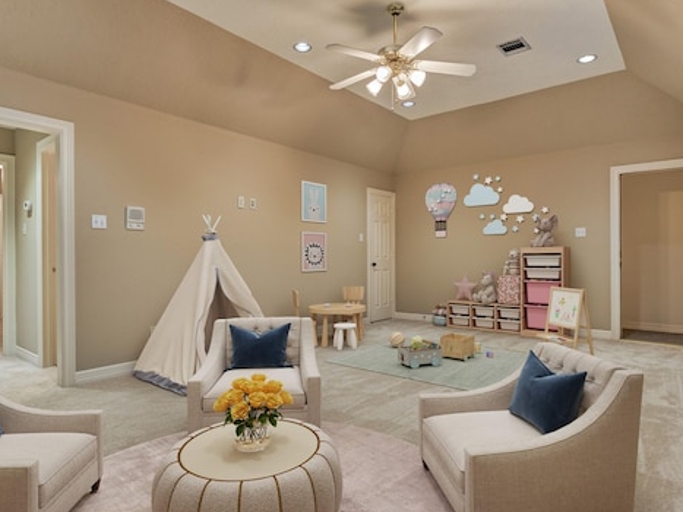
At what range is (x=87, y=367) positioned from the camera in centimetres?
421

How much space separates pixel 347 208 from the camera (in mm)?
7201

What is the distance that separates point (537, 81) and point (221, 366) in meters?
4.77

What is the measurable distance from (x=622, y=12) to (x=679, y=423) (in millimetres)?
3111

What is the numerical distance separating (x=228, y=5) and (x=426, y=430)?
3513 millimetres

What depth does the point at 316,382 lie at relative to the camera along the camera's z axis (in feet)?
9.04

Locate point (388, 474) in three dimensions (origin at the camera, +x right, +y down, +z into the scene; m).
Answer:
(0.25, 1.17, 2.38)

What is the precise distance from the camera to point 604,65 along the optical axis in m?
4.82

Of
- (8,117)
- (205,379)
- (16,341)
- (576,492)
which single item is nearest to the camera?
(576,492)

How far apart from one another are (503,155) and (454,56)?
9.04 ft

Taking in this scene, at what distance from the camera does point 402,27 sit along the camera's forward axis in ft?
12.9

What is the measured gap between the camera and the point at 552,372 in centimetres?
214

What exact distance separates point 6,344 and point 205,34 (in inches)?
166

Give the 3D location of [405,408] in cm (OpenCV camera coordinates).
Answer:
(49, 116, 338)

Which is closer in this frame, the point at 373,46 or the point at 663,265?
the point at 373,46

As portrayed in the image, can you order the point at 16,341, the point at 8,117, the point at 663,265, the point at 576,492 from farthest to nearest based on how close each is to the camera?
the point at 663,265 → the point at 16,341 → the point at 8,117 → the point at 576,492

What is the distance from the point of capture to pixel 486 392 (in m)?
2.41

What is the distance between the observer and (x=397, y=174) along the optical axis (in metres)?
8.16

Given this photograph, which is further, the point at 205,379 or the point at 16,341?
the point at 16,341

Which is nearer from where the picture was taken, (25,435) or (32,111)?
(25,435)

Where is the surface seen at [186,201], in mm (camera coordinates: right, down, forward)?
(-1742, -616, 5018)

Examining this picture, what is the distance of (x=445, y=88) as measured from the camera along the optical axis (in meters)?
5.49

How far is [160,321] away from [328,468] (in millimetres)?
3267
